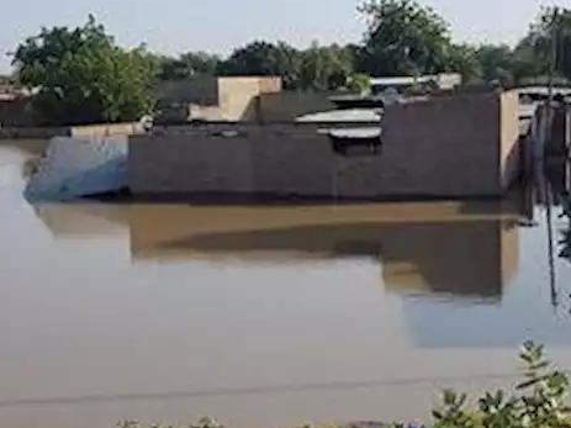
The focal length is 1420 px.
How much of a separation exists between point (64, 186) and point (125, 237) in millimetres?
8659

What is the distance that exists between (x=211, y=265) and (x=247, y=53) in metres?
57.3

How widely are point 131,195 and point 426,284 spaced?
53.8 ft

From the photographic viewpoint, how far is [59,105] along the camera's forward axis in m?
56.3

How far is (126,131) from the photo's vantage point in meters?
45.9

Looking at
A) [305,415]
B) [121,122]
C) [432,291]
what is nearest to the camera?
[305,415]

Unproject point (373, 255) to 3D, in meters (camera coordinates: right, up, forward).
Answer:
(1.33, -0.64, 21.64)

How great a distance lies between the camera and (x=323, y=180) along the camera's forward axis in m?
31.8

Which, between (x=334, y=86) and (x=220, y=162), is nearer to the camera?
(x=220, y=162)

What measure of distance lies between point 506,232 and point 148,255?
6.11 m

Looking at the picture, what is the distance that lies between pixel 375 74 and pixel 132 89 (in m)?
17.8

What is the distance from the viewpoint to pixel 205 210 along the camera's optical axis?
99.4 feet

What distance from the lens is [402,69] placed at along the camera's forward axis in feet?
224

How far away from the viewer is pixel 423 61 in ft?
226

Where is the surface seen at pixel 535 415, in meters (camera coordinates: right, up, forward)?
(1.61, -1.29, 9.16)

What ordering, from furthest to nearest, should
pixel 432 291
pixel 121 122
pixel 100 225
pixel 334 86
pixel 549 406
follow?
pixel 334 86 → pixel 121 122 → pixel 100 225 → pixel 432 291 → pixel 549 406

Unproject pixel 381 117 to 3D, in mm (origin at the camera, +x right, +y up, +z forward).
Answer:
(2176, 2179, 32134)

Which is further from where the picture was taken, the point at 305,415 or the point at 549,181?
the point at 549,181

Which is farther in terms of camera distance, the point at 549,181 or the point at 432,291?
the point at 549,181

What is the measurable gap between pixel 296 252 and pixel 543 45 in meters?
50.9

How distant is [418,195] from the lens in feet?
100.0

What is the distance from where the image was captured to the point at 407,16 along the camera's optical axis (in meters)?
69.5

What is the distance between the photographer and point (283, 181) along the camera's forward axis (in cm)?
3240
